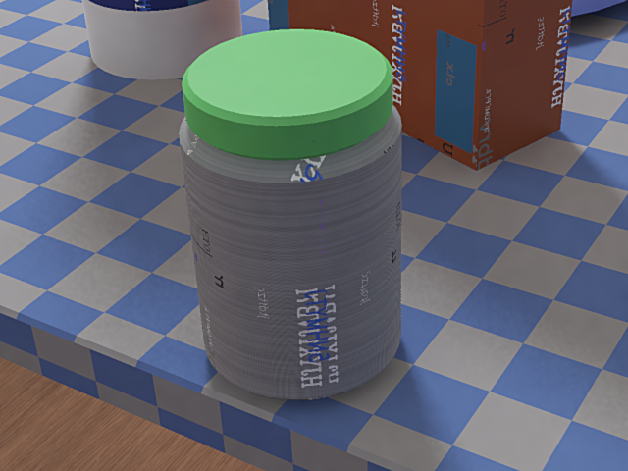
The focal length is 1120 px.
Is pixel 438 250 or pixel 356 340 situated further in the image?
pixel 438 250

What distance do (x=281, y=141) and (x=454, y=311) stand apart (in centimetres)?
13.2

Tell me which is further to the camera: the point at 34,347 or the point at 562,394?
the point at 34,347

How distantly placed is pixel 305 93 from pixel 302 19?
25.0 cm

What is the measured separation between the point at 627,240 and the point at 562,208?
35mm

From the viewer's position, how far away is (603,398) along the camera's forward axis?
391 mm

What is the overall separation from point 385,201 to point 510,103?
0.576 ft

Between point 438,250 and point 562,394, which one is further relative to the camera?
point 438,250

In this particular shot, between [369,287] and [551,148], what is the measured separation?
19.8 cm

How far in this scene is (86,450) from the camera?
62.58 inches

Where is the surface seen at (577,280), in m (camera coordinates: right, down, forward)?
(0.105, 0.018, 0.448)

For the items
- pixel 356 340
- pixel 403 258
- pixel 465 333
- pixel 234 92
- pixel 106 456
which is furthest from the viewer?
pixel 106 456

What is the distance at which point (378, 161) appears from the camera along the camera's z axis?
1.148ft

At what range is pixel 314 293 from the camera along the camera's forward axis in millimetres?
363

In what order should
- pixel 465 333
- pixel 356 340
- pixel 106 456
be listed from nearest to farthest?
pixel 356 340, pixel 465 333, pixel 106 456

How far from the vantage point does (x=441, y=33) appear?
504mm

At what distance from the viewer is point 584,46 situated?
2.063 ft

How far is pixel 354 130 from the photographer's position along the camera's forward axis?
0.340 metres

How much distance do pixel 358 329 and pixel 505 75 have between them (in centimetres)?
17.8

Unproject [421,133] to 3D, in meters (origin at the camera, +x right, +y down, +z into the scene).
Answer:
(0.052, -0.049, 0.542)

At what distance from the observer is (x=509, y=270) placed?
0.456 m

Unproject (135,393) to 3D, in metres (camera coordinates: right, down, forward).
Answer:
(-0.068, 0.060, 0.427)

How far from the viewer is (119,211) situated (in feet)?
1.656
